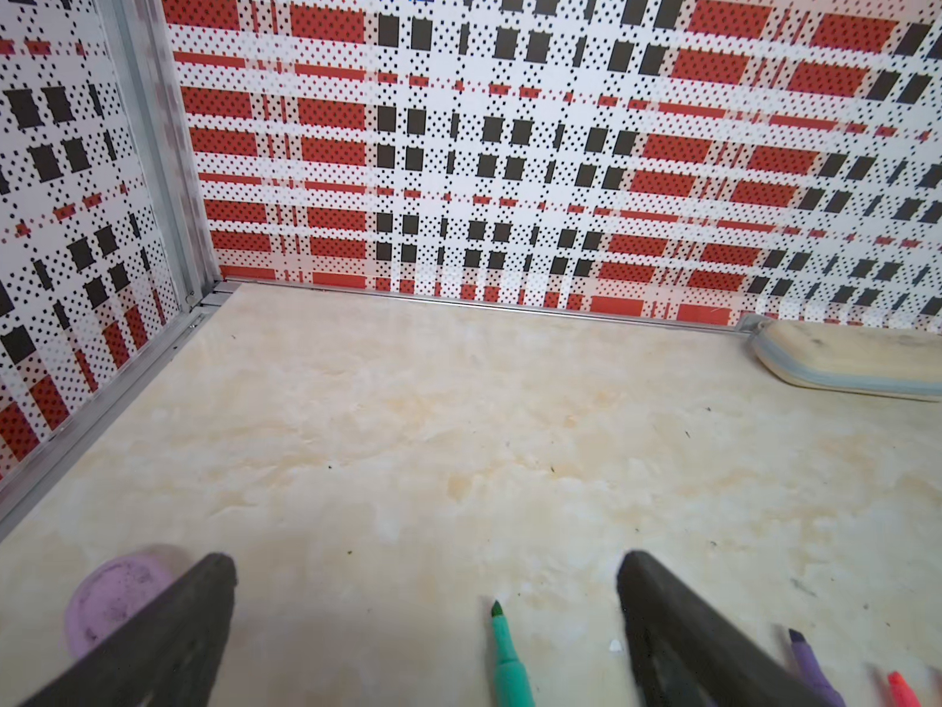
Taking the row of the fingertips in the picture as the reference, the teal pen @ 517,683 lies below it.
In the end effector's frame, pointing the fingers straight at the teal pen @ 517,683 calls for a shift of 41 mm right and 111 mm down.
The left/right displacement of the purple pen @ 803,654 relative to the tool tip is 186 mm right.
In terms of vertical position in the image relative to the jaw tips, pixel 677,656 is further down.
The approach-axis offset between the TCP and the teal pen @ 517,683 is 30 mm.
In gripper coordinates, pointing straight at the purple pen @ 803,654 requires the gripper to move down.
